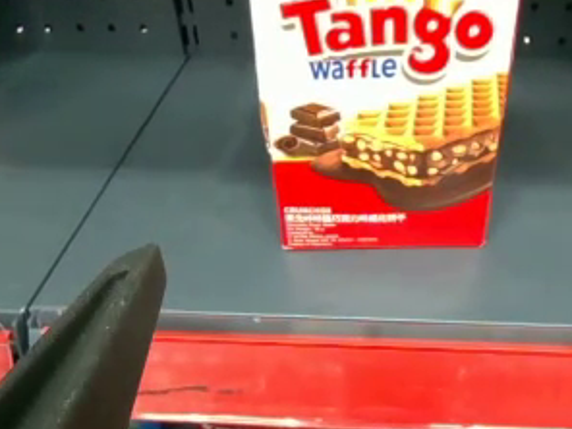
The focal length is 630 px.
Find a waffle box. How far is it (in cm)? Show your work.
Position in the image: (389, 97)
Opposite edges: (259, 95), (507, 95)
Apparent span = 507 − 259 = 248 px
Physical span ≈ 9.5 cm
Distance from the camera = focal length × physical span / apparent span = 630 × 9.5 / 248 = 24.1 cm
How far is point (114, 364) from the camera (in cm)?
9.6
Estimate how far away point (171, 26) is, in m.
0.451
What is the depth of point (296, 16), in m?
0.224
